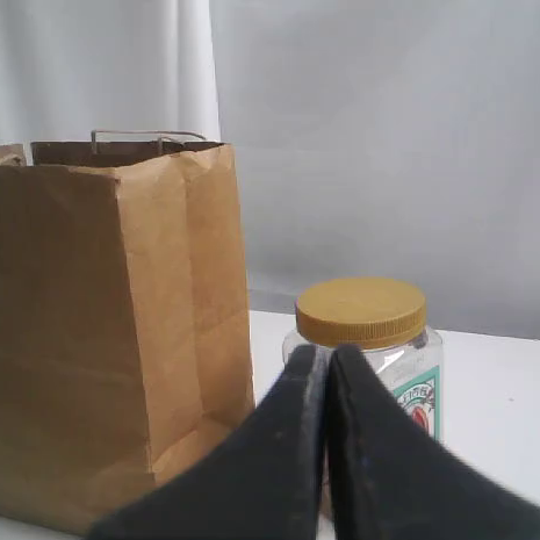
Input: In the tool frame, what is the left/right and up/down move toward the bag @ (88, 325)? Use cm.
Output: You'd move 14.1 centimetres to the left and 9.1 centimetres down.
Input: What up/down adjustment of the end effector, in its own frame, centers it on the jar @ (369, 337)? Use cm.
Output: Move the gripper 10.2 centimetres down.
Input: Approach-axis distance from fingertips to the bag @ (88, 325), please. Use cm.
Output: That'd be 21.9 centimetres.
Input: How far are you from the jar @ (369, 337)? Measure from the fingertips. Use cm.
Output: I'd put it at 24.5 centimetres.
